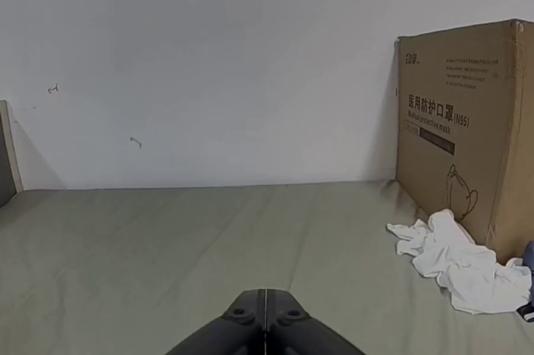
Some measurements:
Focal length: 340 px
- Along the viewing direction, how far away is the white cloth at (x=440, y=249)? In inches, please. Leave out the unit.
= 24.2
